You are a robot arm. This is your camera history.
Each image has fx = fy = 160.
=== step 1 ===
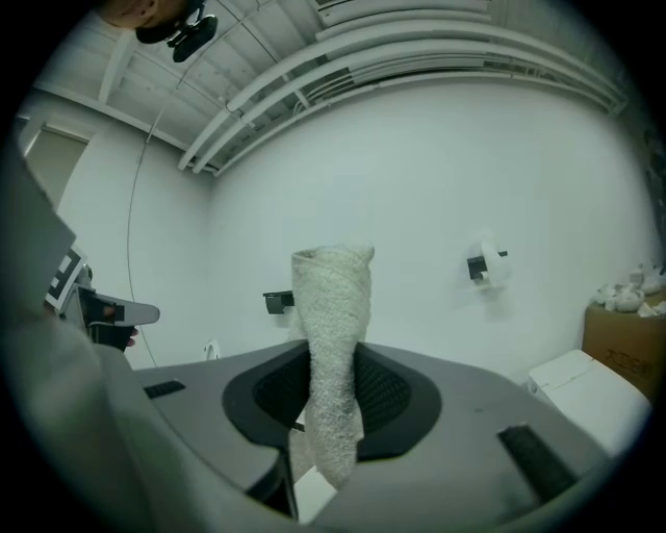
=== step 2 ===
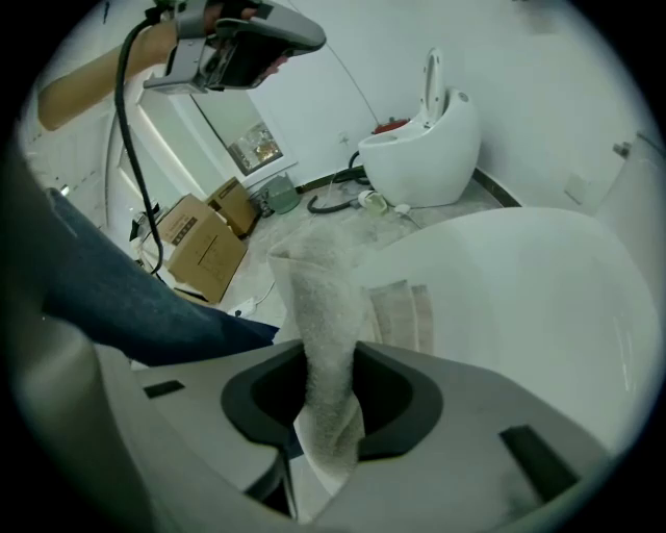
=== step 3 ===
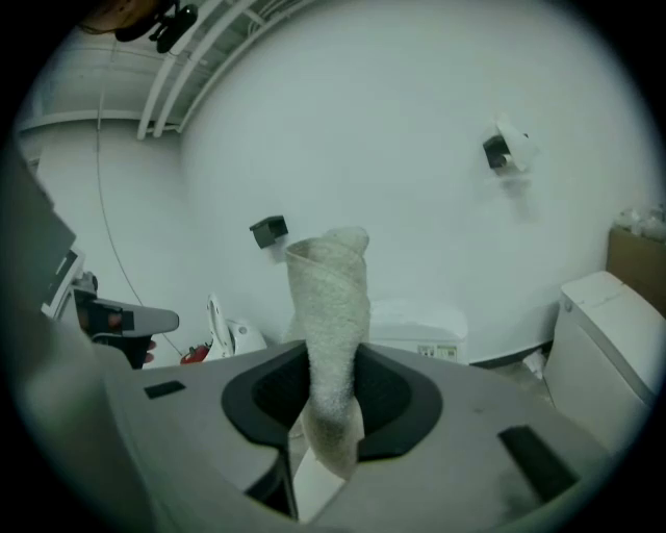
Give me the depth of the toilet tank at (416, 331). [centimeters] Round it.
39 cm.

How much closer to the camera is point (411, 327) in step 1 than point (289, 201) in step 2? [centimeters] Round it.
82 cm.

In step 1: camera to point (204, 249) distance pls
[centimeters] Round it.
158 cm.

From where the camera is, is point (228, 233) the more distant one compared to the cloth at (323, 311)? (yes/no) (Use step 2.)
Yes.

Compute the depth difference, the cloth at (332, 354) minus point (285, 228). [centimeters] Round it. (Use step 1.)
-102 cm.

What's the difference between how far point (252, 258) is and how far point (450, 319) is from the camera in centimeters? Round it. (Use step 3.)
68 cm.

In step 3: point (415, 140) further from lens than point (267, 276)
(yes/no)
No.

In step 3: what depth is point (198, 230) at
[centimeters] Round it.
133 cm.

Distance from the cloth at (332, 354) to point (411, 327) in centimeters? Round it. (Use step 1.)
82 cm.

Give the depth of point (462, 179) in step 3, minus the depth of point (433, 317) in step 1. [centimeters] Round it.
-22 cm.

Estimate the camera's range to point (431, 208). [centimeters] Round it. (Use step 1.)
75 cm.

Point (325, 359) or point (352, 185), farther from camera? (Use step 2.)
Point (352, 185).

